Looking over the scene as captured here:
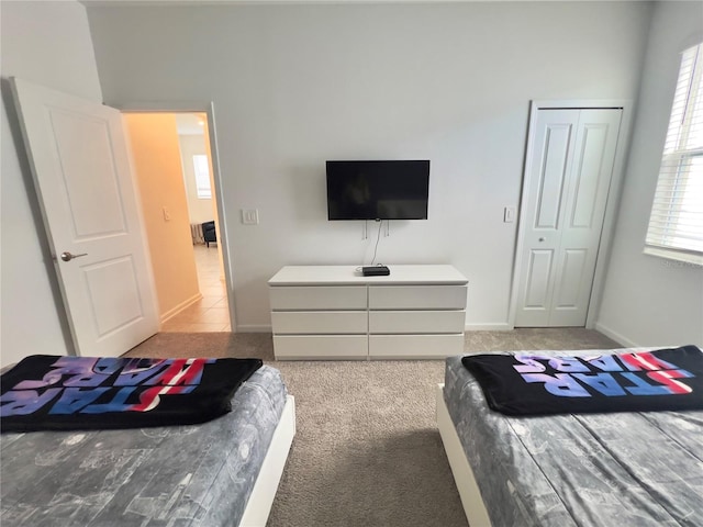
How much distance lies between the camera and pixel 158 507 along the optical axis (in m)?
0.70

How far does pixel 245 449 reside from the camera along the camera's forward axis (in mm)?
955

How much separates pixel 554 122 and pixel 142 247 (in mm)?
3584

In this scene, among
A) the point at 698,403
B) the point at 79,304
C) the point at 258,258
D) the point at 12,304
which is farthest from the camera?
the point at 258,258

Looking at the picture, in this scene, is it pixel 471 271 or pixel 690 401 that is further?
pixel 471 271

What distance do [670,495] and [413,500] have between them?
86 cm

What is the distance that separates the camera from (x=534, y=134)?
243cm

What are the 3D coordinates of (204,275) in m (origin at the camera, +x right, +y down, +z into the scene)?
(-2.39, 0.19, 4.89)

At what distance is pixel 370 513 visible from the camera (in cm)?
122

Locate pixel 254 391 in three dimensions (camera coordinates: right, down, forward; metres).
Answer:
(-0.38, 0.50, 1.17)

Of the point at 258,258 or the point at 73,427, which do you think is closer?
the point at 73,427

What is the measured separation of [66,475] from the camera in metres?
0.71

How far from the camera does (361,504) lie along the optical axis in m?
1.26

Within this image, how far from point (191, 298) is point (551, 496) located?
3.62m

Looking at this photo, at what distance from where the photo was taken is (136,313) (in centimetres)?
254

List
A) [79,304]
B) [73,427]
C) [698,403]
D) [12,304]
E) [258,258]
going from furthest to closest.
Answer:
[258,258] → [79,304] → [12,304] → [698,403] → [73,427]

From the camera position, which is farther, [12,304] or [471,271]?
[471,271]

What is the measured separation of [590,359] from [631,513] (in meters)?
0.72

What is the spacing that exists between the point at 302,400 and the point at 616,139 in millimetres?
3140

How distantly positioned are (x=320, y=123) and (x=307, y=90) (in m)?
0.26

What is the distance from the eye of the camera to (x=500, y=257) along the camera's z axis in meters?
2.65

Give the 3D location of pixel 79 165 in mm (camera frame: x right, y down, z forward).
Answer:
(-1822, -659, 2008)

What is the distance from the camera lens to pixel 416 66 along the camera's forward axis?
2.34 m
